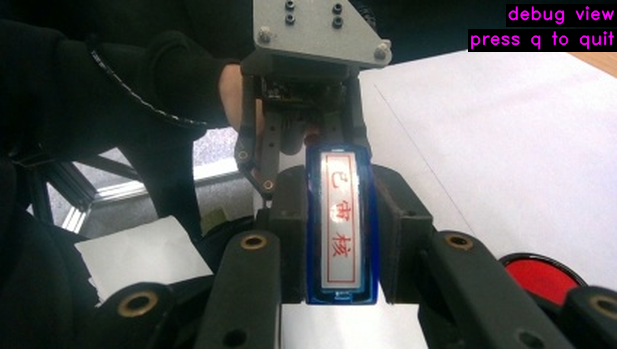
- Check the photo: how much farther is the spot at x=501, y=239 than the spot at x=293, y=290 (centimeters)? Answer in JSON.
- {"answer_cm": 20.0}
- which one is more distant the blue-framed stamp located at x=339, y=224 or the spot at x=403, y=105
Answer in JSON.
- {"answer": "spot at x=403, y=105"}
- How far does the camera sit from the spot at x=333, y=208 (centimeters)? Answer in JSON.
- {"answer_cm": 8.7}
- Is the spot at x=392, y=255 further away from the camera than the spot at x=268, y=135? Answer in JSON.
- {"answer": false}
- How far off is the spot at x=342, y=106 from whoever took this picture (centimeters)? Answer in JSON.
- {"answer_cm": 19.3}
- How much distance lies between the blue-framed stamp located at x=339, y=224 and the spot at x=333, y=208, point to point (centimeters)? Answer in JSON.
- {"answer_cm": 0.5}
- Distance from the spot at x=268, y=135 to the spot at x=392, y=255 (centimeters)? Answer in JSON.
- {"answer_cm": 12.0}
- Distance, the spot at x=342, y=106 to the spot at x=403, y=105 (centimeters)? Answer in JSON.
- {"answer_cm": 27.5}
